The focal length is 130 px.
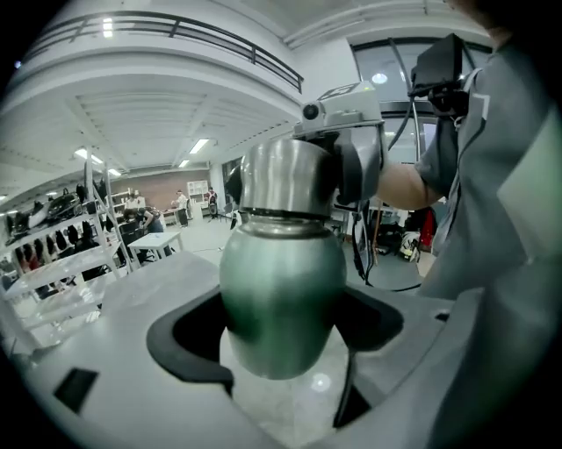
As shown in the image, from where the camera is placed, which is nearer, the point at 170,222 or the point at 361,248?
the point at 361,248

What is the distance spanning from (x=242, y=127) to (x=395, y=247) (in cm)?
415.0

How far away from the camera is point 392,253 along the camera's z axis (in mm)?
1968

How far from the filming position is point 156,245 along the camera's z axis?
4.969ft

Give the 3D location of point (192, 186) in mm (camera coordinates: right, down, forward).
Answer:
(-3843, -1550, 5213)

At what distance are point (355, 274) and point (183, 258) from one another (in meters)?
2.033

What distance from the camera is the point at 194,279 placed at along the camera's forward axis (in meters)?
0.575

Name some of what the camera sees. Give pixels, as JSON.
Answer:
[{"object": "silver lid", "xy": [284, 181]}]

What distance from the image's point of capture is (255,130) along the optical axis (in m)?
3.046

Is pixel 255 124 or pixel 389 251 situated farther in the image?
pixel 255 124

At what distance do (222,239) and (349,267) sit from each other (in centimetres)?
324.3

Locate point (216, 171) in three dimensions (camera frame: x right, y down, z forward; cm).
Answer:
(-262.3, -208.7, 507.9)

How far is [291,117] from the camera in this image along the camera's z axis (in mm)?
2014

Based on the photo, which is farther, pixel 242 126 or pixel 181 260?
pixel 242 126

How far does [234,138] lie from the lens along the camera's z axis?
138.63 inches

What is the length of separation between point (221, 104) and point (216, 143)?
1.270m

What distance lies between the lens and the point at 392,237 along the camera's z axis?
1954 mm

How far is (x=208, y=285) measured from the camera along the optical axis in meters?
0.539
